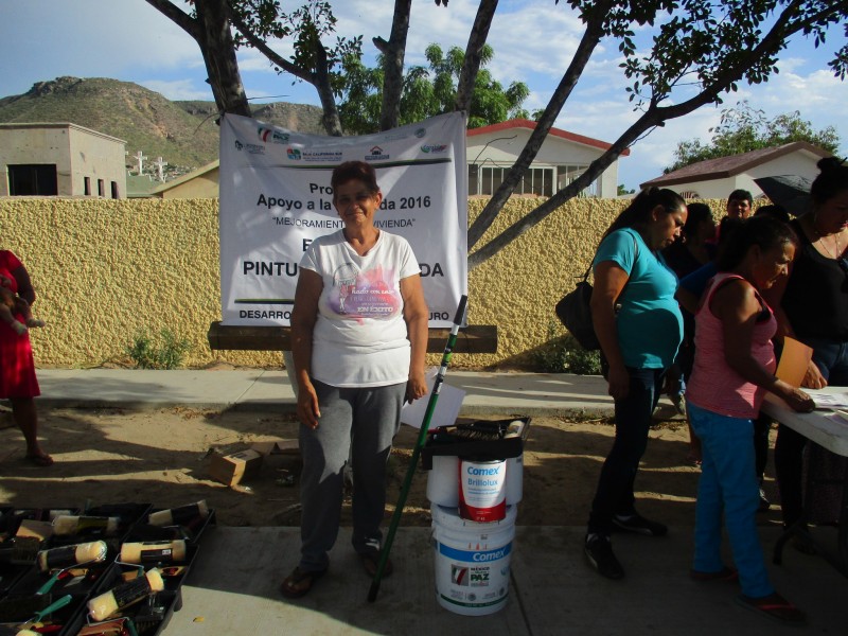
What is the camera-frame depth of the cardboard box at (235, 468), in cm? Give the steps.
Opposite edges: (208, 469), (262, 460)
True size across the view ≈ 36.3 cm
Apparent size = sqrt((262 - 208)^2 + (469 - 460)^2) = 55 px
Focal length ≈ 690 px
Depth = focal length * true size / apparent size = 690 * 36.3 / 55 = 455.4 cm
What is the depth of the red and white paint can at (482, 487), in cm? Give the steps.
Opposite edges: (482, 461), (482, 522)
True size across the view ≈ 25.5 cm
Apparent size = 522 - 461 = 61 px
Depth = focal length * true size / apparent size = 690 * 25.5 / 61 = 288.4 cm
